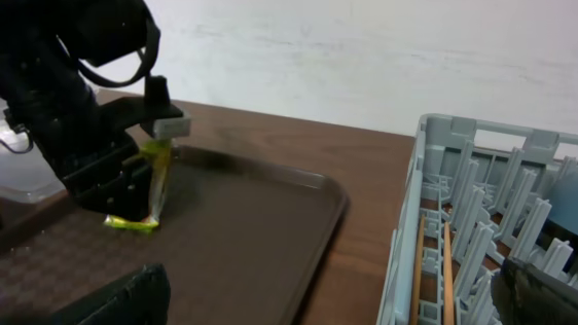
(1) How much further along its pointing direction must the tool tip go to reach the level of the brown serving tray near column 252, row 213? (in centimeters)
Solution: 25.7cm
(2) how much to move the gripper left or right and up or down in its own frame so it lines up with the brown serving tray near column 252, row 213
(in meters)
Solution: 0.087m left and 0.138m down
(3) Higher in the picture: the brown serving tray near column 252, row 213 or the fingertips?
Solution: the brown serving tray near column 252, row 213
